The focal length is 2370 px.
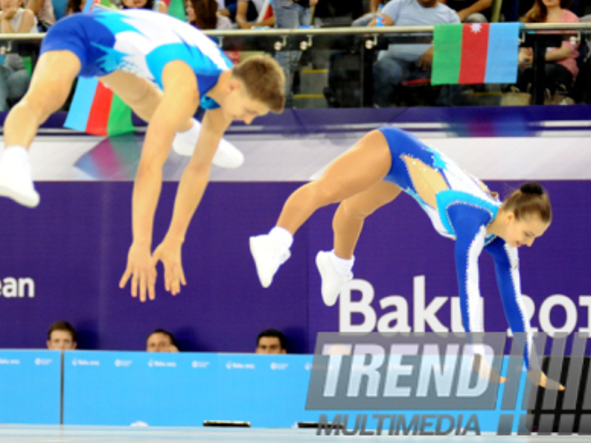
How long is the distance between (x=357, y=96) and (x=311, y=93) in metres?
0.39

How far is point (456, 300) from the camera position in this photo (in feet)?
56.6

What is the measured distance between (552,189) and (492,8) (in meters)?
2.57

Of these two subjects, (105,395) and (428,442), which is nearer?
(428,442)

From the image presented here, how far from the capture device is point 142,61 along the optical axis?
43.5 ft

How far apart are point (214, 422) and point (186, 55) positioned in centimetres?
317

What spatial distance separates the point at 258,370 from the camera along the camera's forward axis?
631 inches

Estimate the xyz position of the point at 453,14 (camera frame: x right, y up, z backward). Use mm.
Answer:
(1231, 1618, -18529)

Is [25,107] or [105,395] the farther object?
[105,395]

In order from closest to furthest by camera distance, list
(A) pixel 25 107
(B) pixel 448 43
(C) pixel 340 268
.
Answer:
1. (A) pixel 25 107
2. (C) pixel 340 268
3. (B) pixel 448 43

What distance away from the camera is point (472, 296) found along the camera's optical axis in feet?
42.9

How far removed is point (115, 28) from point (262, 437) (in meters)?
3.93

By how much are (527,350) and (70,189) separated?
636cm

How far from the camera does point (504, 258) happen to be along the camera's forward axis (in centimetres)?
1364

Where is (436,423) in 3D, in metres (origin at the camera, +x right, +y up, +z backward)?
(0.78, -1.12, -13.19)

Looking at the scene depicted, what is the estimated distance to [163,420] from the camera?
1612cm

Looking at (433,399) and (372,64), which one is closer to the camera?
(433,399)

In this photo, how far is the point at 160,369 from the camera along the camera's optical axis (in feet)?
53.4

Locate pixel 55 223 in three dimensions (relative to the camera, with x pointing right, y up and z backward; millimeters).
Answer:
(-1869, -12, -18438)

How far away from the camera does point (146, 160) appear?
12829 millimetres

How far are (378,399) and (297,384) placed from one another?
222 cm

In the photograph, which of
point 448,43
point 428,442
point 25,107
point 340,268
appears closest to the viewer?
point 428,442

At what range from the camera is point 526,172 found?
1691cm
